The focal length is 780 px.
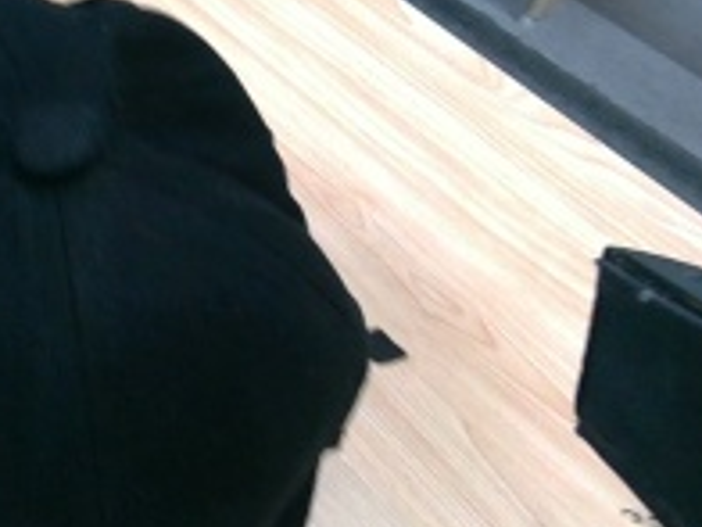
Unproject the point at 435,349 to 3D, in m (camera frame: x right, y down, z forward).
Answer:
(0.043, 0.047, 0.444)

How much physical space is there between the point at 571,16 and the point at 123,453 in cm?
168.1

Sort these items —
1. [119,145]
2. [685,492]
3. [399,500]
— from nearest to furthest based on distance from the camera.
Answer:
[685,492], [119,145], [399,500]

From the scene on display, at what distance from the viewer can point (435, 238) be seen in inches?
19.16

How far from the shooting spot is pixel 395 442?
1.340ft

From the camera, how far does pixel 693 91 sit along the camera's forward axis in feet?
5.306

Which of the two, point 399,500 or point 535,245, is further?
point 535,245

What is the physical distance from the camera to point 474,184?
0.519m

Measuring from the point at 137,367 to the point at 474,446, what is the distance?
0.309 meters

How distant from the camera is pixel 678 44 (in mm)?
1690

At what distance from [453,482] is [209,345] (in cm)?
28.4

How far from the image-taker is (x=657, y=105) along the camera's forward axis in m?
1.567

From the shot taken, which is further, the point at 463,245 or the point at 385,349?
the point at 463,245

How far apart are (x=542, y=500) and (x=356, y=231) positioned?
17.4 cm

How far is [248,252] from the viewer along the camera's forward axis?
0.158 m

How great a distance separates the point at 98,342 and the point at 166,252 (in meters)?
0.021

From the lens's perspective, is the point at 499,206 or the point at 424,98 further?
the point at 424,98

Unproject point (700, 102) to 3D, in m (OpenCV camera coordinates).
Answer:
(0.642, -0.306, 1.604)

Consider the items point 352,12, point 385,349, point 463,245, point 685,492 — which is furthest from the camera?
point 352,12

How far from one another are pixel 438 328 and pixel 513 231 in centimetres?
9.2

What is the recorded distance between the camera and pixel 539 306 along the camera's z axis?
48.0 cm

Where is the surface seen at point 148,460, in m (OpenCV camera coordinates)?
(-0.038, 0.037, 0.142)

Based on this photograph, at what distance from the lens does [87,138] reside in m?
0.133
